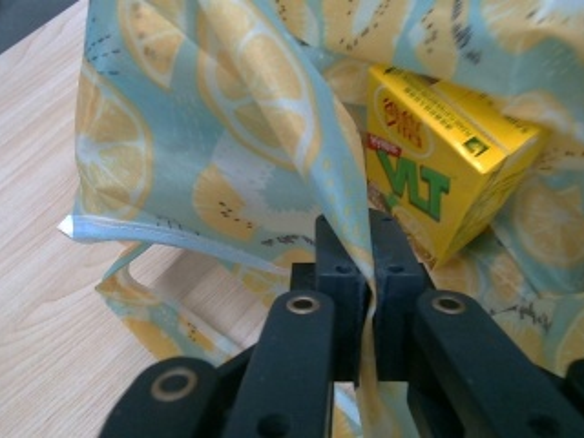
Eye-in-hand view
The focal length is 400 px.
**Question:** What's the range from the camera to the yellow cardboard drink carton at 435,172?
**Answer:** I'd estimate 0.16 metres.

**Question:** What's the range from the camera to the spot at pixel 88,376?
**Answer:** I'd estimate 0.23 metres.

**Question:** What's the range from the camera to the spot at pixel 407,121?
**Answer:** I'd estimate 0.15 metres.

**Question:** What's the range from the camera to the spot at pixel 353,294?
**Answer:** I'd estimate 0.08 metres.

